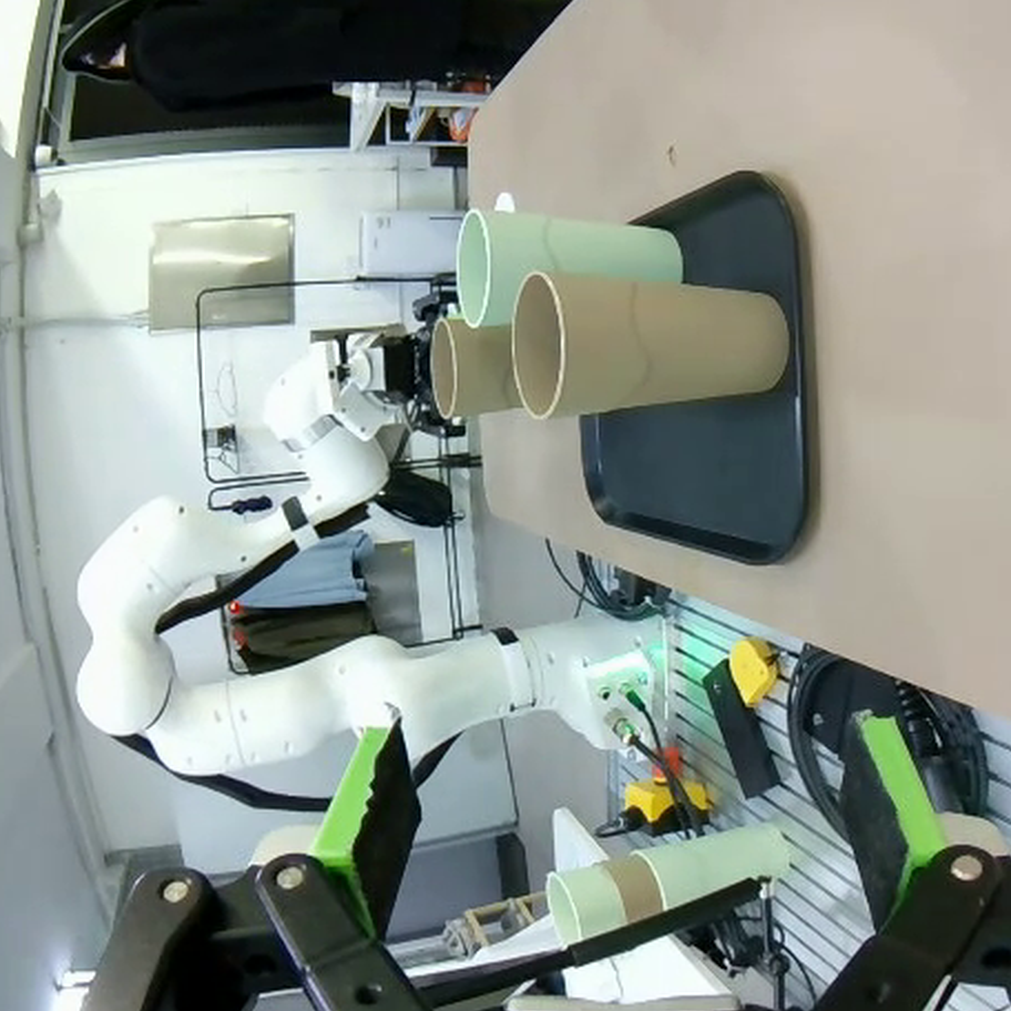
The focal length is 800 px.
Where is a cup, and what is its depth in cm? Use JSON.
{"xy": [502, 249], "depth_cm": 52.2}
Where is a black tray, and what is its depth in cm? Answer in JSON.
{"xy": [708, 473], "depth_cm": 60.2}
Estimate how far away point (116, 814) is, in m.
4.092
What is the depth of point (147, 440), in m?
3.792
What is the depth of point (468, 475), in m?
4.369
